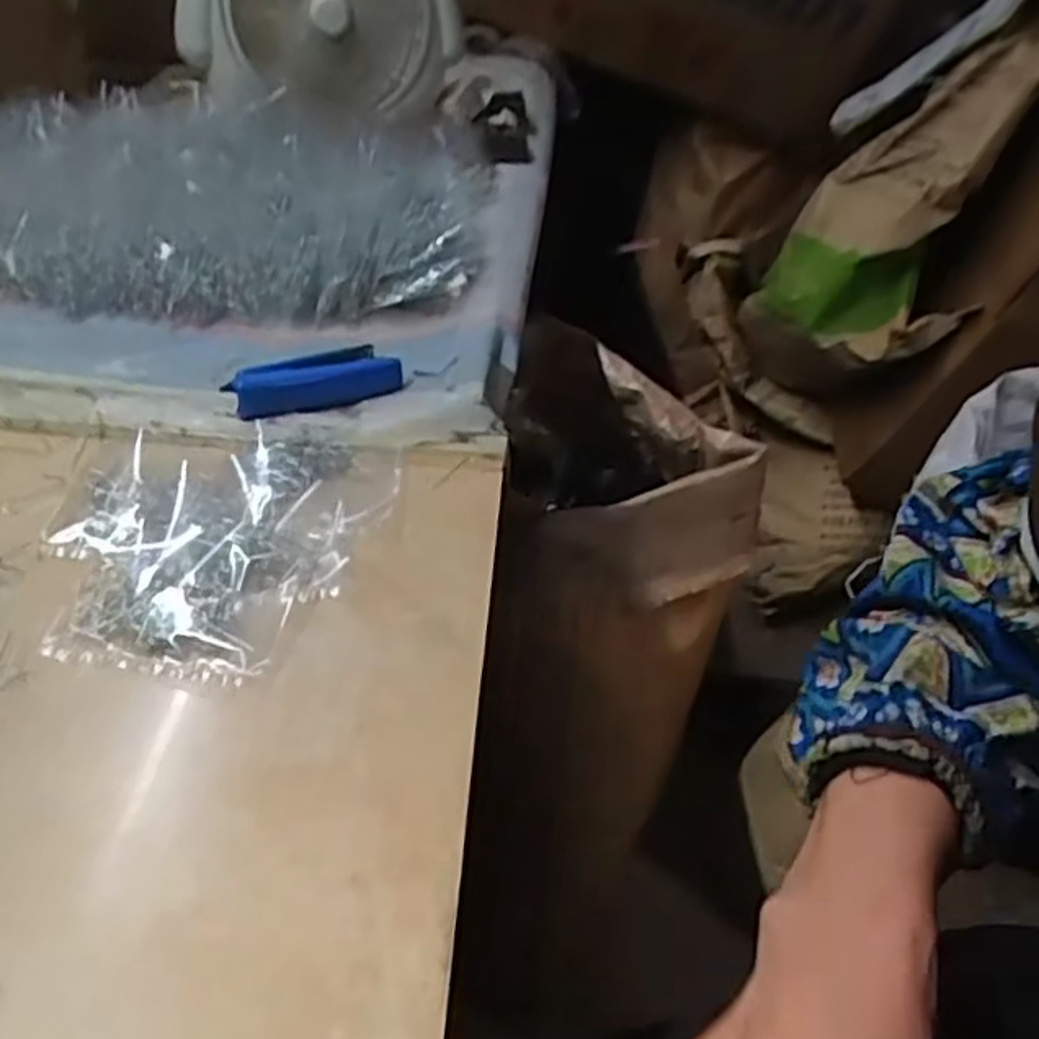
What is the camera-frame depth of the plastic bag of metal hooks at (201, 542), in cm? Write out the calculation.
Edges: (50, 524), (380, 524)
Physical size across the line of sight ≈ 16.2 cm
Apparent size = 380 - 50 = 330 px
Focal length ≈ 920 px
Depth = focal length * physical size / apparent size = 920 * 16.2 / 330 = 45.2 cm
